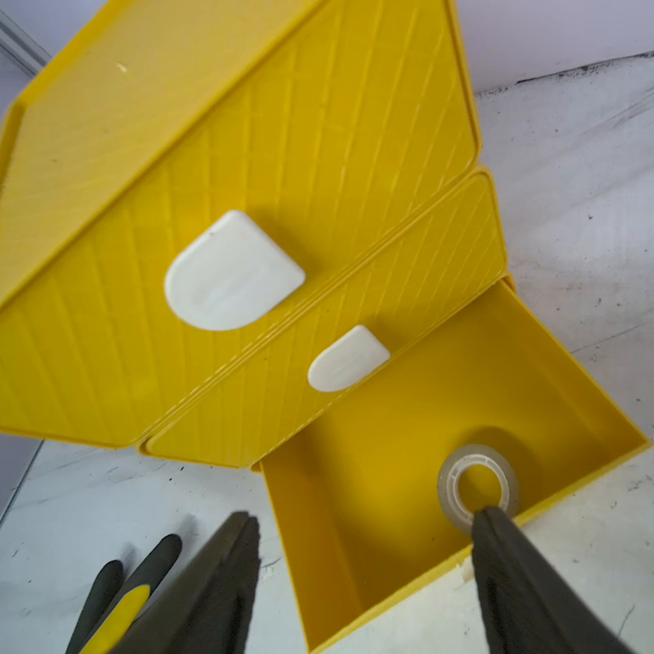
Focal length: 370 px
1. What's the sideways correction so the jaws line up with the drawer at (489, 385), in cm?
Approximately 8.5 centimeters right.
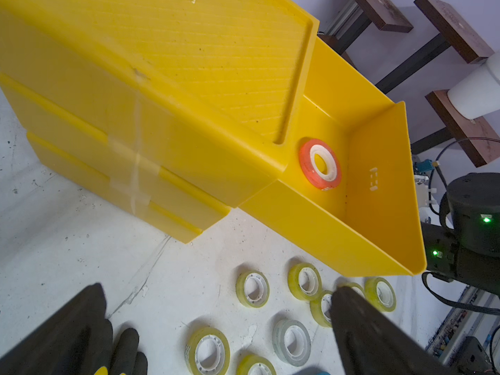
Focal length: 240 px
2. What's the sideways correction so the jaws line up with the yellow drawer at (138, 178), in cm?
Approximately 7.2 centimeters left.
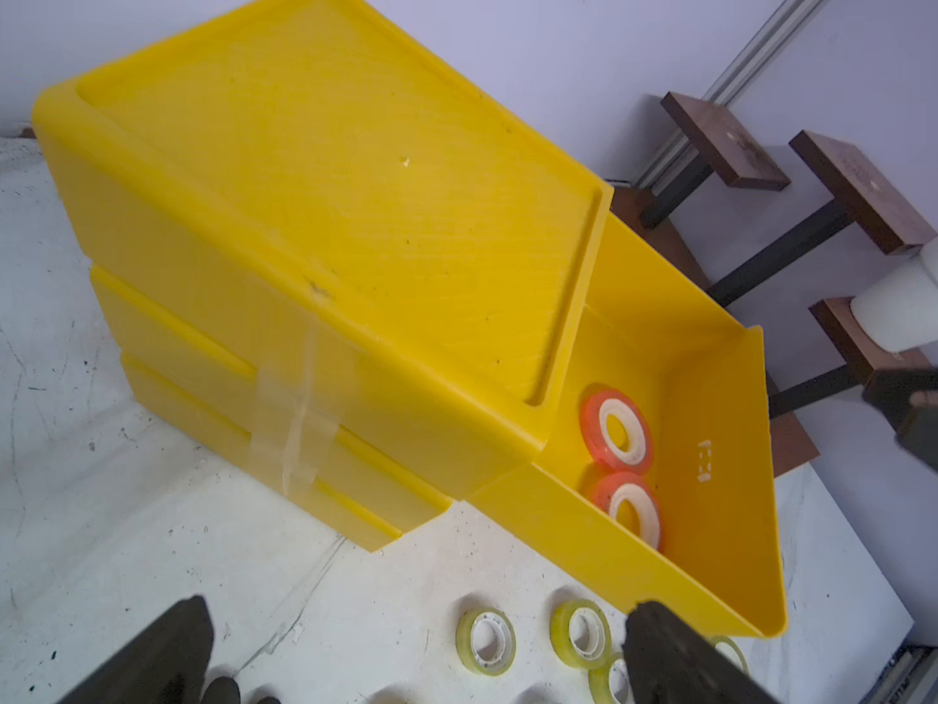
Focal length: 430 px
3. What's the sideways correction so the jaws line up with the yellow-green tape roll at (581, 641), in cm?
Approximately 13.3 centimeters right.
